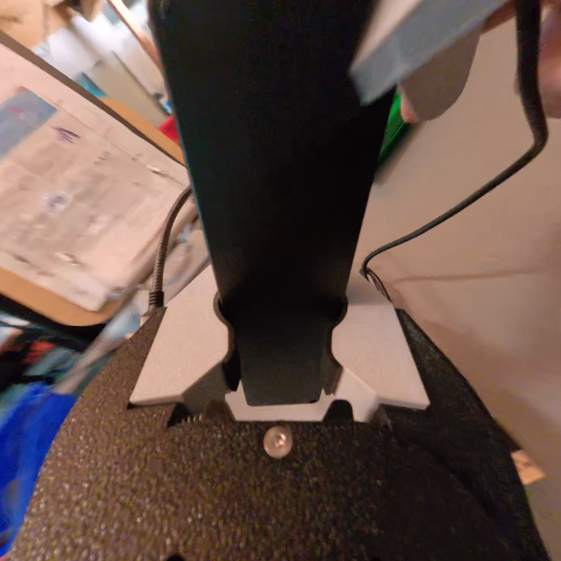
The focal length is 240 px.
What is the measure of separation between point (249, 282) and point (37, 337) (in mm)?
1765

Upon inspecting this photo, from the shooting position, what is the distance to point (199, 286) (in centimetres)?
10.4

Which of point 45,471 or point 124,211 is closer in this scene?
point 45,471

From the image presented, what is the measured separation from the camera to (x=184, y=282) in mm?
477

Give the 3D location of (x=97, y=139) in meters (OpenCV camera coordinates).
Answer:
(-0.297, -0.228, 0.382)

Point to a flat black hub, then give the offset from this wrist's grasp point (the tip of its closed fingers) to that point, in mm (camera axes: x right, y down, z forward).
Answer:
(273,182), offset (-2, -10, -93)

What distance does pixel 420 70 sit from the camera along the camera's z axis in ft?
0.26

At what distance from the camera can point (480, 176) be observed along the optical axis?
0.25 meters

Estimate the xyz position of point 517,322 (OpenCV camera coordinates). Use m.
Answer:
(0.173, 0.030, 0.172)

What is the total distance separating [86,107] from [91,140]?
0.188 feet

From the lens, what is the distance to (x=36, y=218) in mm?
341

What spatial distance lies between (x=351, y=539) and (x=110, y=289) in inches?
16.41

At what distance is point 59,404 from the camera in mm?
311

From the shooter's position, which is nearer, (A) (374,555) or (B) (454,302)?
(A) (374,555)

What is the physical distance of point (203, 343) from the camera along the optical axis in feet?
0.25

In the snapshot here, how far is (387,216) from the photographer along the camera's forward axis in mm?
295

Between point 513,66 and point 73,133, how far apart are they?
2.125 ft

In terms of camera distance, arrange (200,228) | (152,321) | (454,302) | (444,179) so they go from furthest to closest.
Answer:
(200,228) → (444,179) → (454,302) → (152,321)
